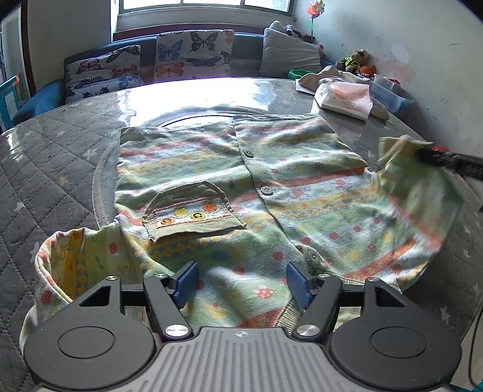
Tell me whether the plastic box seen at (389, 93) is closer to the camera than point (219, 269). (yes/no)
no
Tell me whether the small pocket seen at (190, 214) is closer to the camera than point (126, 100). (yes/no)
yes
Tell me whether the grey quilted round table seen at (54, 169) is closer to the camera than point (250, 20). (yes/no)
yes
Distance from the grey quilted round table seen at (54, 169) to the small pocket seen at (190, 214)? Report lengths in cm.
Around 23.2 centimetres.
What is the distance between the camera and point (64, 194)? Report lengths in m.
0.204 metres or so.
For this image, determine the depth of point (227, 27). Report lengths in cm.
Roughly 165.9 centimetres from the viewpoint.
